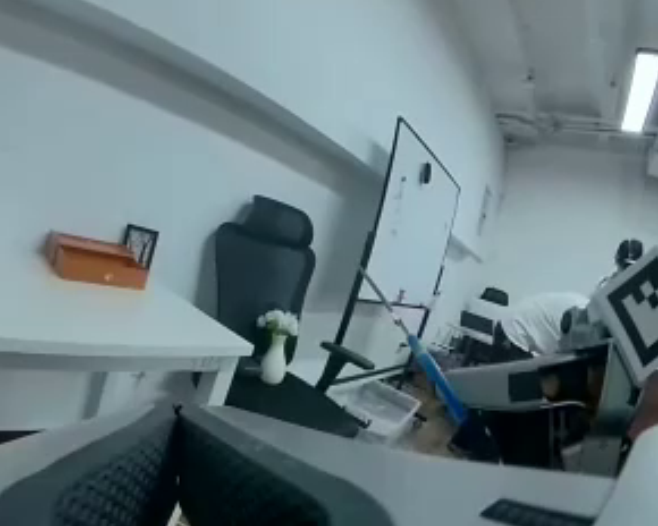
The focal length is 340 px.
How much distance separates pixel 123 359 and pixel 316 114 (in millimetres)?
1228

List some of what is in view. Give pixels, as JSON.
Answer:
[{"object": "orange container", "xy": [98, 259]}]

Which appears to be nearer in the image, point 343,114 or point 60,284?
point 60,284

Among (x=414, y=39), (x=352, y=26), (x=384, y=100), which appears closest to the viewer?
(x=352, y=26)

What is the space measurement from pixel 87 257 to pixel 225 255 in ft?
1.87

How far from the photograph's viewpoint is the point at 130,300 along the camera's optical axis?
70.3 centimetres

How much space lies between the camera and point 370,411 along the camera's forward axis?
2309mm

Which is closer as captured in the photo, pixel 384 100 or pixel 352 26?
pixel 352 26

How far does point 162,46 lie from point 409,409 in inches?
98.55

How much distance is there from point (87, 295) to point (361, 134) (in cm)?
147.9

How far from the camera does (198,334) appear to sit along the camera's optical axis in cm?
68.1

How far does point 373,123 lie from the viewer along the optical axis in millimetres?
1790

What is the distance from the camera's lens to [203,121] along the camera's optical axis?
3.664 ft

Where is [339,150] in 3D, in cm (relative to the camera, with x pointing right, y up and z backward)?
(6.7, 53.1, -166.5)

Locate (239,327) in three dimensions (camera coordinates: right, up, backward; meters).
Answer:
(-0.339, -0.261, -1.329)

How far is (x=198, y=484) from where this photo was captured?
8.9cm

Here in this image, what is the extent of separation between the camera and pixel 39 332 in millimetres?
382

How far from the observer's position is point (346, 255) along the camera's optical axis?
2150 millimetres
